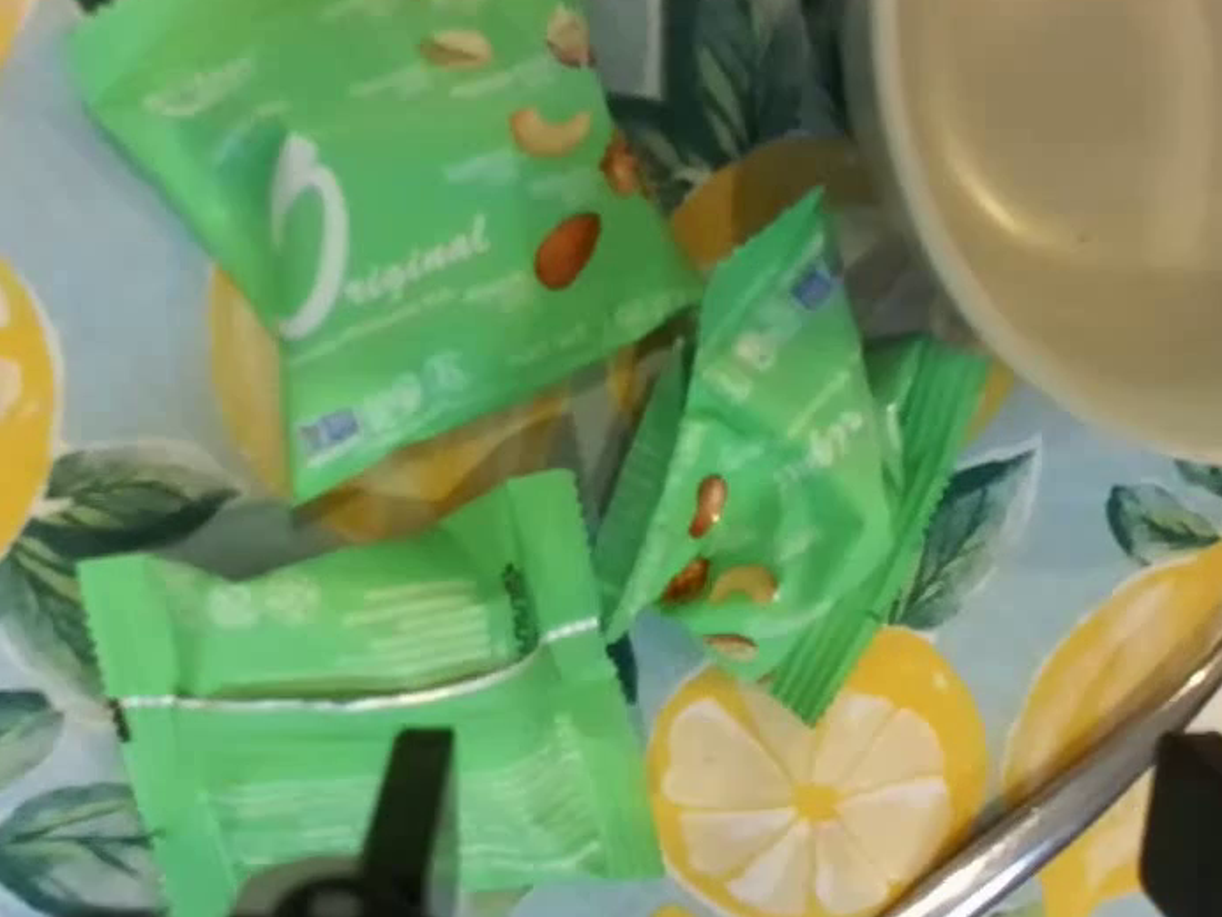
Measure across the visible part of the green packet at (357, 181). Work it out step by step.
Real size ≈ 7.3 cm
Endpoints: (209, 251), (592, 73)
Size in the image = √((592 - 209)² + (251 - 73)²) = 422 px
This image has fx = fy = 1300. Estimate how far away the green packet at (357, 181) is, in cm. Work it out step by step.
Depth = focal length × real size / size in the image = 1300 × 7.3 / 422 = 22.5 cm
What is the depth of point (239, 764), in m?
0.25
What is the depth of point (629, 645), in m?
0.27
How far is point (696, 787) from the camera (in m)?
0.28
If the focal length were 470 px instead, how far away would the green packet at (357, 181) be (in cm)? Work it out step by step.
Depth = focal length × real size / size in the image = 470 × 7.3 / 422 = 8.1 cm
